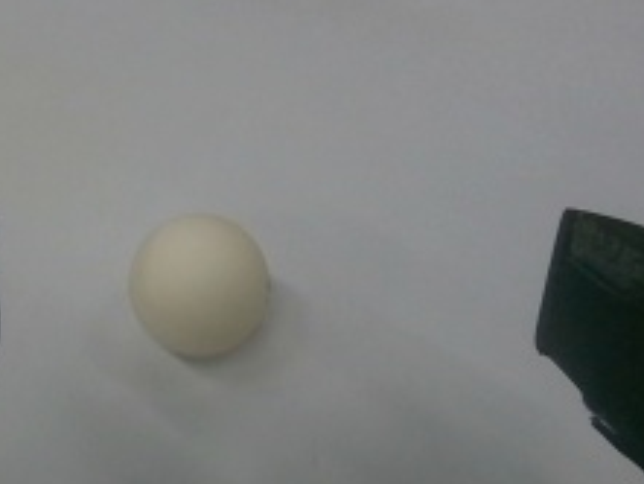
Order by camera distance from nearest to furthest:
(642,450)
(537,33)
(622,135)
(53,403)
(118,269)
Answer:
1. (642,450)
2. (53,403)
3. (118,269)
4. (622,135)
5. (537,33)

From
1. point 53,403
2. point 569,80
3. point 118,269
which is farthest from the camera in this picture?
point 569,80

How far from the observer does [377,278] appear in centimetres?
21.7

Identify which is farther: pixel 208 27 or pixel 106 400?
pixel 208 27

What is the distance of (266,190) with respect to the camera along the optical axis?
23.6 cm

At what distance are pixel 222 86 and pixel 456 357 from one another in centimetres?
14.9

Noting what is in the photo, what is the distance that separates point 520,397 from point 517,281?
4.2 centimetres

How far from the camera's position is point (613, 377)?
86mm

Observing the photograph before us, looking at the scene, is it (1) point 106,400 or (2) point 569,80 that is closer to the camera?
(1) point 106,400

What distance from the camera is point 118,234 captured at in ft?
0.701

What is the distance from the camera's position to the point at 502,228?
237 mm

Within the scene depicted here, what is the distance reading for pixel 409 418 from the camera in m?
0.187

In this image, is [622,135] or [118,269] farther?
[622,135]

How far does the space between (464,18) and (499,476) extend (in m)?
0.226

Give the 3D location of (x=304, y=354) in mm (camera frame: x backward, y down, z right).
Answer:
(-195, 33, -6)

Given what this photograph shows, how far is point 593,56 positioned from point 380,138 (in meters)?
0.120

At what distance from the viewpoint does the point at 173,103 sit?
0.859 ft

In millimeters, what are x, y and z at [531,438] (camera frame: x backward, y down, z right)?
(-189, 53, 55)

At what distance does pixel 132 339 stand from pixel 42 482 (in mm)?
47

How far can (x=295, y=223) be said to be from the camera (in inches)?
8.96

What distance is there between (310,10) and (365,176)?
120 millimetres

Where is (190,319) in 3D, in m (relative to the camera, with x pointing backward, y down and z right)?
(-0.167, 0.021, -0.035)

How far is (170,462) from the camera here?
16.9cm
